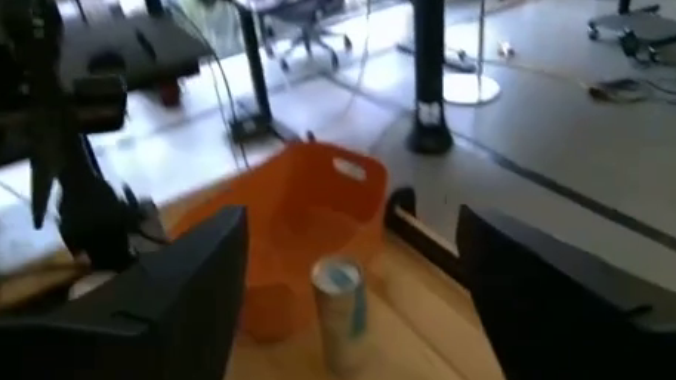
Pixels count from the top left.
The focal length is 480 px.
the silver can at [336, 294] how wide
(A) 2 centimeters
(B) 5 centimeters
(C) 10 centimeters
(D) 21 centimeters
B
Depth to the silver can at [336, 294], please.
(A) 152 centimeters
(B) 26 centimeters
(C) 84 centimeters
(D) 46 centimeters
D
